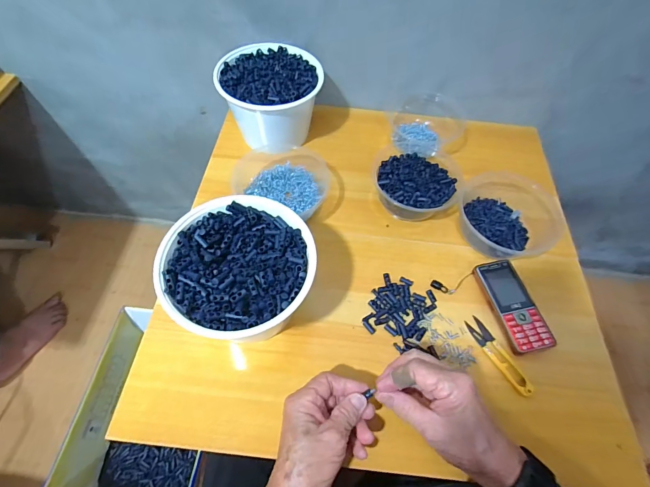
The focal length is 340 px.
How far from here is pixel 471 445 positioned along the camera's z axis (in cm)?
30.7

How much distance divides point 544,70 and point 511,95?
0.197 feet

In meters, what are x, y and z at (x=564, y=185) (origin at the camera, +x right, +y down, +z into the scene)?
(0.751, -0.182, 1.079)

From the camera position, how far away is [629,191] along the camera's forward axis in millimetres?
949

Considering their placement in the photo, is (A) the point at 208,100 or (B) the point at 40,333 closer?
(A) the point at 208,100

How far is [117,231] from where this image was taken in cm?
101.7

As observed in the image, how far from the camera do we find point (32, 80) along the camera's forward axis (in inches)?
27.89

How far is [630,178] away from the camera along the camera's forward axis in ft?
3.027

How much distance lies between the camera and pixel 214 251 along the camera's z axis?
397mm

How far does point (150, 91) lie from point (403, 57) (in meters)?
0.498

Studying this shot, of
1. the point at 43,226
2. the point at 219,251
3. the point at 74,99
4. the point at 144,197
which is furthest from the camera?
the point at 43,226

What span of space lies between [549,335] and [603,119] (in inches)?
29.12

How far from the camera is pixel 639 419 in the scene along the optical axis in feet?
3.086

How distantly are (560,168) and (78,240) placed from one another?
1469mm

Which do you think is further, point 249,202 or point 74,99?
point 74,99

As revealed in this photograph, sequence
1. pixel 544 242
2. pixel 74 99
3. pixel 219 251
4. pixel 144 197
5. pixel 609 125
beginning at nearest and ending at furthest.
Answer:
pixel 219 251, pixel 544 242, pixel 74 99, pixel 609 125, pixel 144 197

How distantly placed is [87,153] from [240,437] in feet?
2.753

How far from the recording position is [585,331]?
1.548 feet

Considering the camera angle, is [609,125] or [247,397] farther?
[609,125]

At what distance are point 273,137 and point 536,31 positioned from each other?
45.5 centimetres

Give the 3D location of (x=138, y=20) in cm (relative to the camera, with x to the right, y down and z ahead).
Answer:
(-31.0, -37.1, 57.4)

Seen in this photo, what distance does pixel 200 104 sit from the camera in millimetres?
699

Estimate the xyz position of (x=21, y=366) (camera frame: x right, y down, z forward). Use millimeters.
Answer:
(-774, 313, 877)
